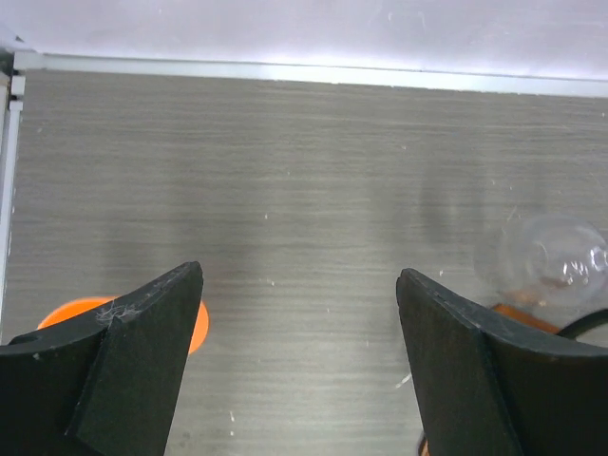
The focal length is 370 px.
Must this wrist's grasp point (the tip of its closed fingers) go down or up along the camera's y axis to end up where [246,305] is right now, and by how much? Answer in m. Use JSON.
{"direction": "down", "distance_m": 0.064}

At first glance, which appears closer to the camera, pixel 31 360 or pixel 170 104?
pixel 31 360

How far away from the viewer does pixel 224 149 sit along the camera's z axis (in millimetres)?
410

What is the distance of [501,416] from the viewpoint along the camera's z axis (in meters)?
0.07

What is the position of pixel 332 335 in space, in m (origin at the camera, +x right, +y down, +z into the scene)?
(0.031, 0.114, 0.400)

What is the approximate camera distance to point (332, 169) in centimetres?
41.4

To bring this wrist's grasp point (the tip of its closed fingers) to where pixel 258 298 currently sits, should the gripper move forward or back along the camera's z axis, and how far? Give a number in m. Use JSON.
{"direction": "forward", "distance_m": 0.250}

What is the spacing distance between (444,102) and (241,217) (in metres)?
0.27

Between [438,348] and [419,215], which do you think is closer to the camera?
[438,348]

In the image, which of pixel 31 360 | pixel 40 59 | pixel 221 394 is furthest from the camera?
pixel 40 59

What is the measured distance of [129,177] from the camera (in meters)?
0.40

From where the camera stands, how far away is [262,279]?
15.79 inches

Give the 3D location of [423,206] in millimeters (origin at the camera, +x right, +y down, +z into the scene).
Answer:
(133, -26, 415)

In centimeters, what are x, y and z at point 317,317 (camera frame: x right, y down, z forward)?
(1.5, 9.5, 40.1)

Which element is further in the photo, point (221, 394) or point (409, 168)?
point (409, 168)

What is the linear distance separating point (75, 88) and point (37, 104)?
4.4cm

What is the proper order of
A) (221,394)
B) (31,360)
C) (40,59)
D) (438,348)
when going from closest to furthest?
(31,360) < (438,348) < (221,394) < (40,59)

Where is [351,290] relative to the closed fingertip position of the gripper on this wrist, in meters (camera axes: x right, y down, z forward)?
(0.053, 0.049, 0.255)

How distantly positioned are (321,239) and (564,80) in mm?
345

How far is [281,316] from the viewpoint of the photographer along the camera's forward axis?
15.71 inches

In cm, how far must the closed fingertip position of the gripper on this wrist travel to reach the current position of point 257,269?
25.8

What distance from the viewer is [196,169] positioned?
40.7 cm

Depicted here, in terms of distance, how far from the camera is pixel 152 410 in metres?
0.10

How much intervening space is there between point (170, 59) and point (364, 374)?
16.22 inches

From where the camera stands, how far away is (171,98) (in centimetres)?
41.1

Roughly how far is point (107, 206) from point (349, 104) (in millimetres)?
288

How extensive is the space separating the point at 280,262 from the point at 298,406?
153 millimetres
